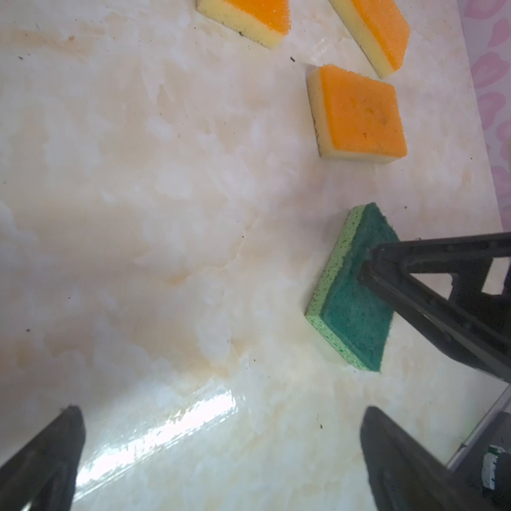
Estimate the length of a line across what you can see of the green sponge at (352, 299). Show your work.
Real size ≈ 12.5 cm
Endpoints: (340, 352), (375, 204)
Size in the image = √((375 − 340)² + (352 − 204)²) = 152 px
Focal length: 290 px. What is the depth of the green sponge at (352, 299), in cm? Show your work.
Distance from the camera = focal length × real size / size in the image = 290 × 12.5 / 152 = 23.8 cm
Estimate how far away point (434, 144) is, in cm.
38.1
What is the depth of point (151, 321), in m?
0.158
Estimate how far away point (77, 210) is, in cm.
14.6
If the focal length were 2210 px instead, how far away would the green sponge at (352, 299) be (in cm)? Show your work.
Distance from the camera = focal length × real size / size in the image = 2210 × 12.5 / 152 = 181.7 cm
